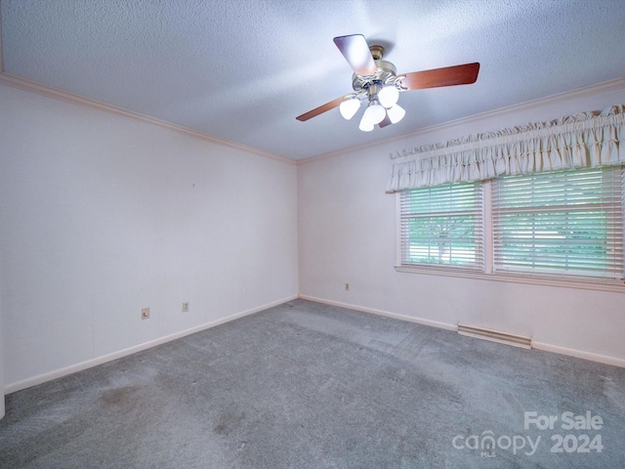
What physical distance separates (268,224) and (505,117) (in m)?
3.20

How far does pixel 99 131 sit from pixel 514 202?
412cm

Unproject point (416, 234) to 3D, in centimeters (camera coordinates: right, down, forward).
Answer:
(133, -1, 334)

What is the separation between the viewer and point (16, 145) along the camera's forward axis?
202cm

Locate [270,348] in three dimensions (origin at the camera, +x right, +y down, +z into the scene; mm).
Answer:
(-427, 1169, 2678)

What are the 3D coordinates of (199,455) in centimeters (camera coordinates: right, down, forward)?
(-62, 121, 142)

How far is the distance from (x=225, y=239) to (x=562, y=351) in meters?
3.80

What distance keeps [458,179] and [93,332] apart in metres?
3.97

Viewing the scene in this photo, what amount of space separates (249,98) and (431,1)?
5.09 feet

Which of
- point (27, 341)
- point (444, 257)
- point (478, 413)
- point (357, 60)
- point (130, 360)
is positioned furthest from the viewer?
point (444, 257)

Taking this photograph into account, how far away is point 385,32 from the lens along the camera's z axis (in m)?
1.64

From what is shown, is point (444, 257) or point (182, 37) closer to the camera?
point (182, 37)

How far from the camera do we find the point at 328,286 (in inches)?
165

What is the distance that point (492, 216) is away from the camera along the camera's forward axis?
9.21ft

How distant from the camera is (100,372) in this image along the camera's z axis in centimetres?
226

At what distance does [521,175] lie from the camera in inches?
104

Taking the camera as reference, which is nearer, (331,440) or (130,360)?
(331,440)

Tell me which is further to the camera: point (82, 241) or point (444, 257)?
point (444, 257)

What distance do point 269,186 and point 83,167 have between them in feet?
7.30

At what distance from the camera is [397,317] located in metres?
3.45

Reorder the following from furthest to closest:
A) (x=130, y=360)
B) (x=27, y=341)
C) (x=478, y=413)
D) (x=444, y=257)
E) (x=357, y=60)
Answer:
(x=444, y=257)
(x=130, y=360)
(x=27, y=341)
(x=478, y=413)
(x=357, y=60)

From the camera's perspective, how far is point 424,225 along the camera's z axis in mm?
3275

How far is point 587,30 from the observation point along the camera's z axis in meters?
1.62
